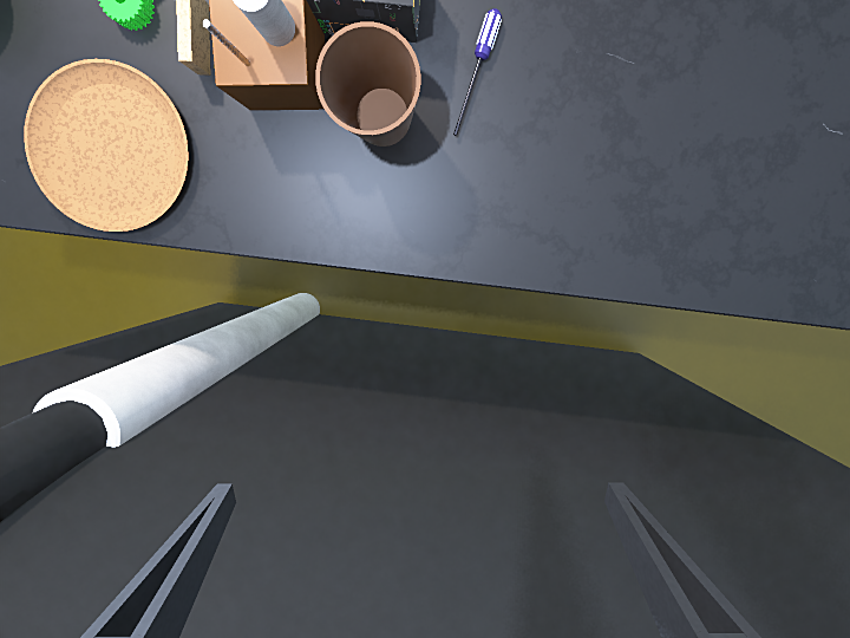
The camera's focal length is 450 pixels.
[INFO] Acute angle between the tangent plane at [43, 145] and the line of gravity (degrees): 61
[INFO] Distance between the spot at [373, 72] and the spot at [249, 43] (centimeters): 9.6
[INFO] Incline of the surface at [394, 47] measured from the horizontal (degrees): 83
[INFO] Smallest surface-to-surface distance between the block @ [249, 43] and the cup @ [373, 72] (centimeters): 1.7
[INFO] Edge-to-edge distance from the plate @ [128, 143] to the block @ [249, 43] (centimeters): 5.9
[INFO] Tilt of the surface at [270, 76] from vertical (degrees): 90
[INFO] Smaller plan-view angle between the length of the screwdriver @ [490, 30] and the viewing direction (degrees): 14
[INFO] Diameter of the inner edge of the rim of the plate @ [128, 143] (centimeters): 14.3
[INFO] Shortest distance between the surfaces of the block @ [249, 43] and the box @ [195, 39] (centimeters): 3.1
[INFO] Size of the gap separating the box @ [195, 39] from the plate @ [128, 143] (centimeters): 3.1
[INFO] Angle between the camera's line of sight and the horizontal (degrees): 80
